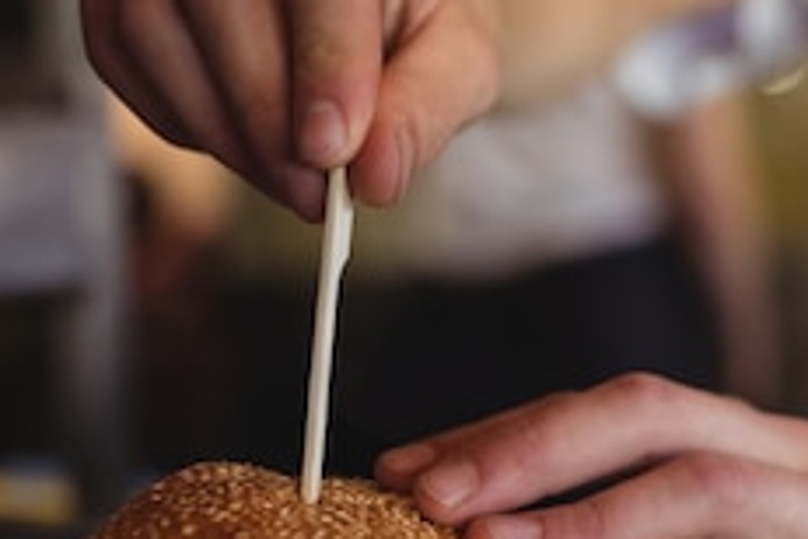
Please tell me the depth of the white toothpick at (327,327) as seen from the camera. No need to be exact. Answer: around 74 centimetres
